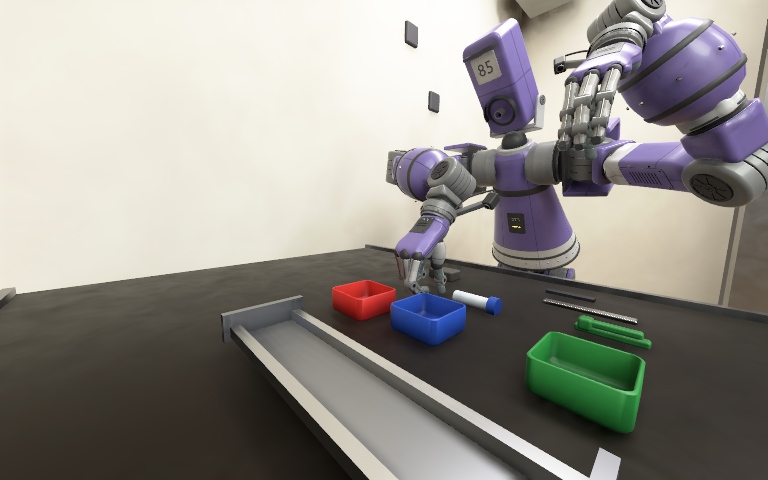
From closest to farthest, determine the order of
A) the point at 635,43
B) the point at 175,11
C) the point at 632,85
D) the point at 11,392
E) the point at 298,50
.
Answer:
the point at 11,392 < the point at 635,43 < the point at 632,85 < the point at 175,11 < the point at 298,50

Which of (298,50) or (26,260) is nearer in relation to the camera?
(26,260)

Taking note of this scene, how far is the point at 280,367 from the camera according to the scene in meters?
0.224

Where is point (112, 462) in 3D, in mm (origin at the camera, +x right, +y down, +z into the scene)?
(-172, 141, 178)

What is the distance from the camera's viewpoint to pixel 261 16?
822 millimetres

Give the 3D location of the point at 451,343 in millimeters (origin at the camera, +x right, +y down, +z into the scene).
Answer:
(80, 123, 334)

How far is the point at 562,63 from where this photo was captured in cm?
46.6

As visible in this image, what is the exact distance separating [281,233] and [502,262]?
2.600ft

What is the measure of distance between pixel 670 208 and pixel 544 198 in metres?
1.265

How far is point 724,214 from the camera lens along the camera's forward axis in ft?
4.567

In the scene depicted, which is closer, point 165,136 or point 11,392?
point 11,392

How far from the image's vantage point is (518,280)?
0.613 m

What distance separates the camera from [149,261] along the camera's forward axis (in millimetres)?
703

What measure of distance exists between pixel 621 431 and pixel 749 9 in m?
2.211

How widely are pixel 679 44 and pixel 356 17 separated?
3.326 ft

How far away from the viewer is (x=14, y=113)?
541 millimetres

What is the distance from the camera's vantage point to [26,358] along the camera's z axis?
0.961 ft

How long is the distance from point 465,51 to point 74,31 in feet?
2.883

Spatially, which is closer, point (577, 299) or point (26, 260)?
point (577, 299)

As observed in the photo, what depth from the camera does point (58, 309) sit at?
424mm

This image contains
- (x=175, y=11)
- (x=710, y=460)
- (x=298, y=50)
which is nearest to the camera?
(x=710, y=460)

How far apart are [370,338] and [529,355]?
17.5 centimetres

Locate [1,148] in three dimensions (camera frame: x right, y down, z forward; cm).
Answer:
(-72.9, -17.4, 53.5)
